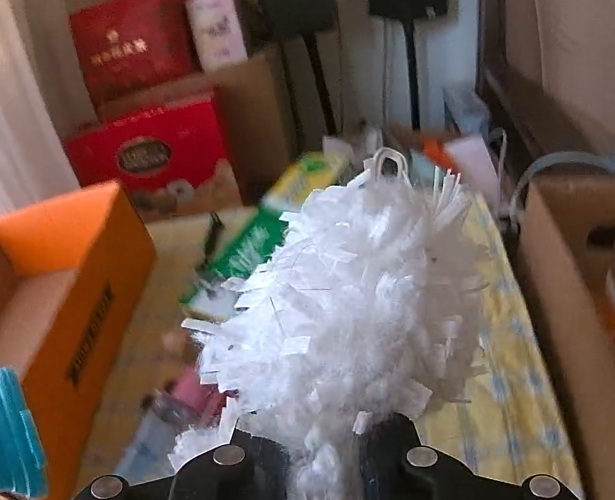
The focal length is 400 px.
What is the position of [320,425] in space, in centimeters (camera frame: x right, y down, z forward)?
(0.3, 3.8, 8.2)

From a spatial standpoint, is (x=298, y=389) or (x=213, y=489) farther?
(x=298, y=389)

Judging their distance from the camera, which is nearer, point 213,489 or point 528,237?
point 213,489

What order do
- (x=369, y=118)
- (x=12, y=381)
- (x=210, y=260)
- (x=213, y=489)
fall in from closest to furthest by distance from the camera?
1. (x=213, y=489)
2. (x=12, y=381)
3. (x=210, y=260)
4. (x=369, y=118)

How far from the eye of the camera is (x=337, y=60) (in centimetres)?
96.7

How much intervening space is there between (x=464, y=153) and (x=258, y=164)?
428 millimetres

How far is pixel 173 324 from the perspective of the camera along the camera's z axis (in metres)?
0.338

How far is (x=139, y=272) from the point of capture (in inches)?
14.68

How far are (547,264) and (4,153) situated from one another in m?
0.718

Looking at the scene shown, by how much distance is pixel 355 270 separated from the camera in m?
0.104

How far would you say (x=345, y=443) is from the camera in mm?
80

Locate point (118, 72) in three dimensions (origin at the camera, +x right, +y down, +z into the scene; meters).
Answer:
(-0.370, -0.348, 0.670)

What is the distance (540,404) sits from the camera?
221 mm

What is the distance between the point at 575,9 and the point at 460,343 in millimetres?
936

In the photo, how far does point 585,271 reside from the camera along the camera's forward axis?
0.352 m

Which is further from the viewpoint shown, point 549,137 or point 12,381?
point 549,137

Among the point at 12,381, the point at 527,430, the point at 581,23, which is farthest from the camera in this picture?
the point at 581,23

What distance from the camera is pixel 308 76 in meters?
0.931

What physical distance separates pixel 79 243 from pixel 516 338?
0.442m

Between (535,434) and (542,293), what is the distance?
0.411ft

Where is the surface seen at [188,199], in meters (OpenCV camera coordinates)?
(-0.236, -0.102, 0.769)

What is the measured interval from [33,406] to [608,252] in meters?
0.521

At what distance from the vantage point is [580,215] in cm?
31.7
